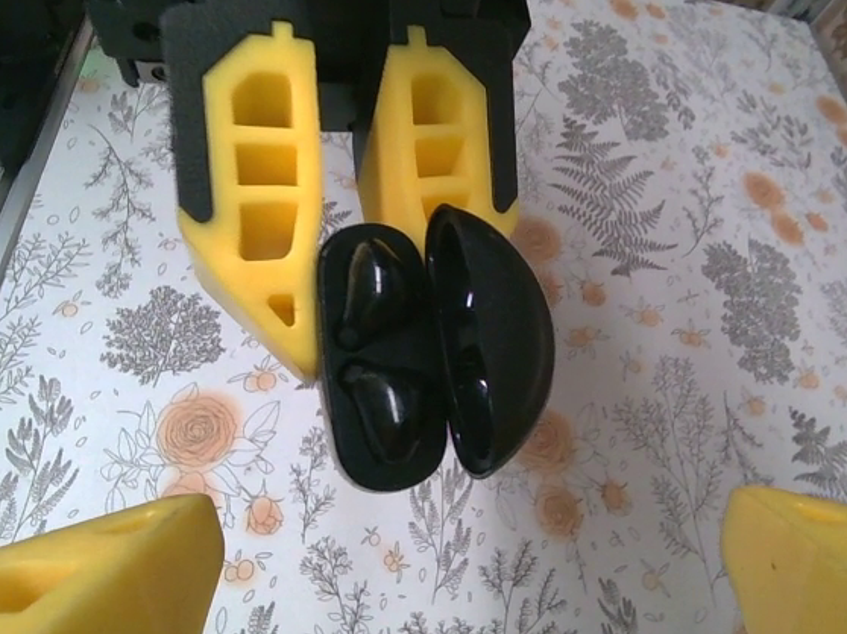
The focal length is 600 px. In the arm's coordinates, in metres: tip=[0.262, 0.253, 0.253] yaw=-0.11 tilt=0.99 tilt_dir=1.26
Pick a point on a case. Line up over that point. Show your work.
Case: pixel (381, 455)
Where the gripper would land: (333, 597)
Error right in the image: about -0.014 m (measured in the arm's xy plane; from this camera angle, the point appears right of the landing spot)
Error up in the image: about 0.010 m
Image right, in the arm's axes = (cos(yaw), sin(yaw)) = (cos(-0.11), sin(-0.11)) = (0.994, -0.110)
Image up, in the arm's axes = (-sin(yaw), cos(yaw)) = (0.110, 0.994)
Move = error right * image right + error up * image up = -0.014 * (0.994, -0.110) + 0.010 * (0.110, 0.994) = (-0.013, 0.011) m
New position = tip + move = (0.262, 0.253) + (-0.013, 0.011) = (0.249, 0.264) m
Length of the move = sqrt((-0.013)^2 + 0.011^2) = 0.017 m
Lined up to begin with (within 0.02 m)? 0.017 < 0.02, so yes
